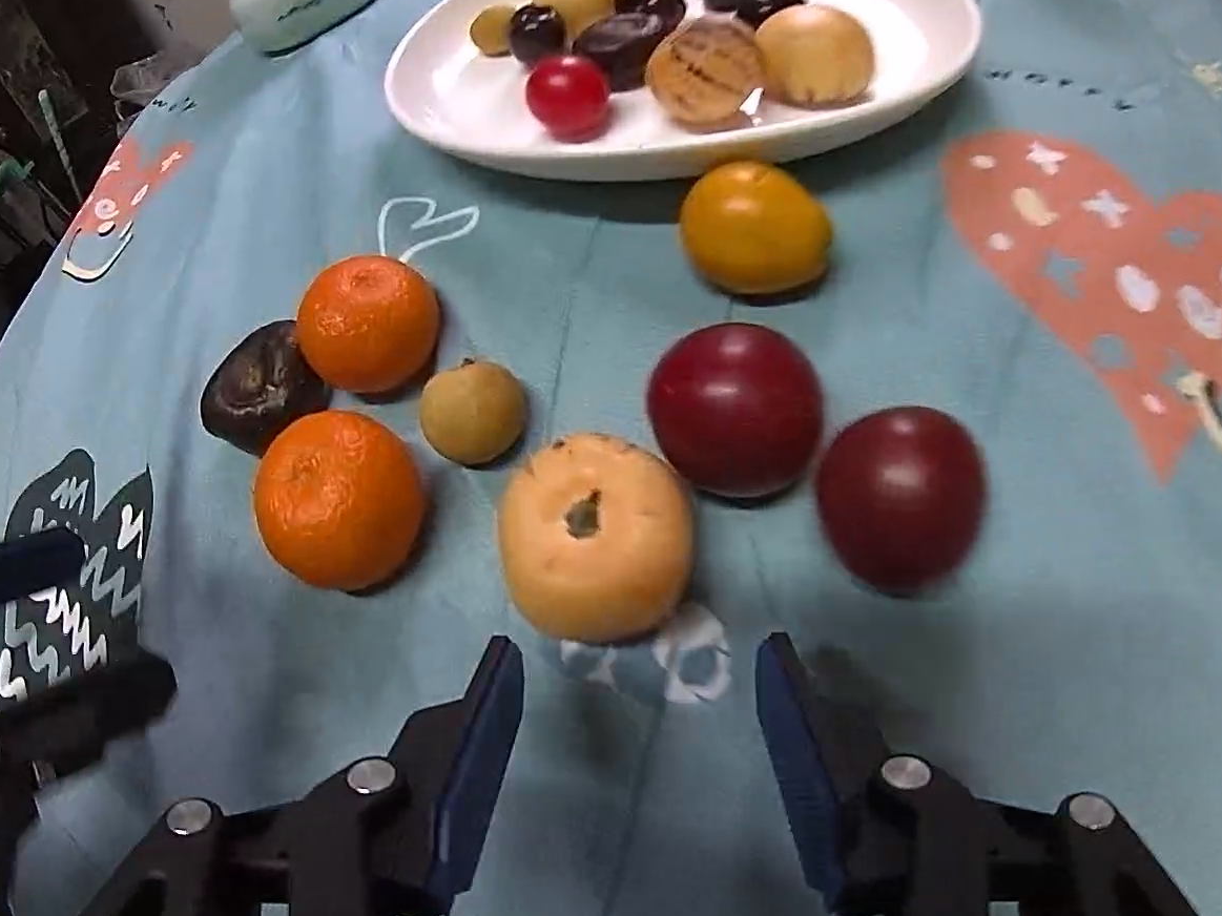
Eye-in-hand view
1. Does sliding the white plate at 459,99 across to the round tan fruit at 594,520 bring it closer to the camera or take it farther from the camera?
Closer
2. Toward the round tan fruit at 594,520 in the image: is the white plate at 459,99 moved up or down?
Down
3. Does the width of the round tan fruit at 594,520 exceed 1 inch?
Yes
